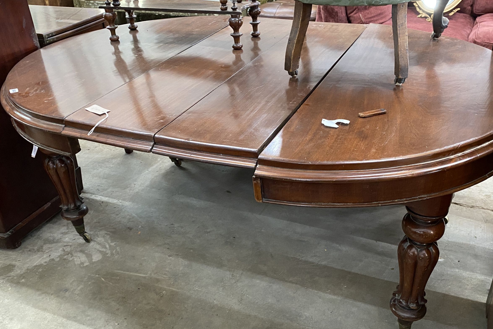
<question>how far apart the carved turned table leg located at [417, 261] and the chair leg located at [400, 42]
Give it in m. Round it. Tell me briefly.</question>
<answer>Best guess: 0.8 metres.</answer>
<question>Roughly how long would you say the chair leg located at [400, 42] is (m)? Round it. Tell me briefly.</question>
<answer>Probably 0.3 metres.</answer>
<question>In this picture, how far from the camera is the chair leg located at [400, 42] (m)? Round it. Tell me briefly.</question>
<answer>2.4 metres, roughly.</answer>
